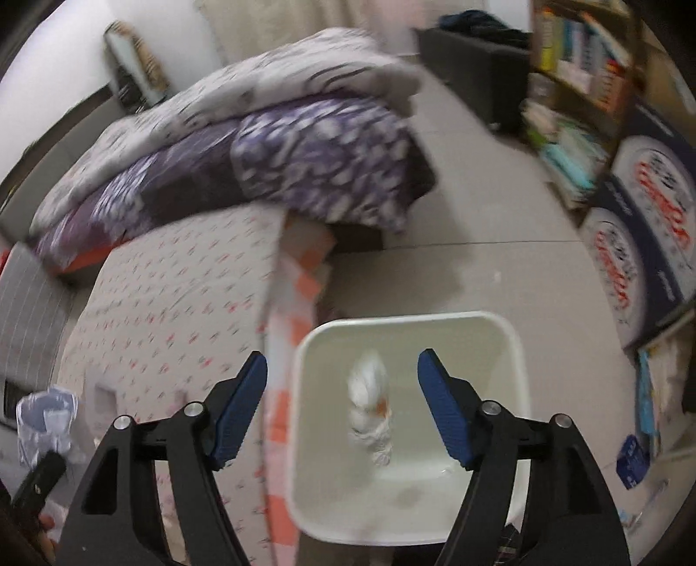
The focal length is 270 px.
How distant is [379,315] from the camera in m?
0.569

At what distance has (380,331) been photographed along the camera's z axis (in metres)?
0.275

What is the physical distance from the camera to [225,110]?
0.437 meters

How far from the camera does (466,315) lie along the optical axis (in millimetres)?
249

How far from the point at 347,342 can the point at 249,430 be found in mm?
142

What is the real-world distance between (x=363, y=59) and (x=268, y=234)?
0.391 meters

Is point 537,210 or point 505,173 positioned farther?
point 505,173

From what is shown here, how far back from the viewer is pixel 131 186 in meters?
0.457

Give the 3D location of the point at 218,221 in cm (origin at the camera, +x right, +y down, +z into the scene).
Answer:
(-21.1, -11.3, 41.1)

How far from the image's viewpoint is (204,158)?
0.400 metres

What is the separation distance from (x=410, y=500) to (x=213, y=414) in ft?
1.481

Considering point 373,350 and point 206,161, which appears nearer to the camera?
point 373,350

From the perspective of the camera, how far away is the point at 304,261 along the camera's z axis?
49.7 cm

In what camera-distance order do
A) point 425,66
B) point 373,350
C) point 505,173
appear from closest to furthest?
1. point 373,350
2. point 505,173
3. point 425,66

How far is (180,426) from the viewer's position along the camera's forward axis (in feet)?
0.194

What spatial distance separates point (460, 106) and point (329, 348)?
4.546ft

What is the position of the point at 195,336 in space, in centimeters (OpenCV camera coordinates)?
(-18.6, 6.1, 30.0)
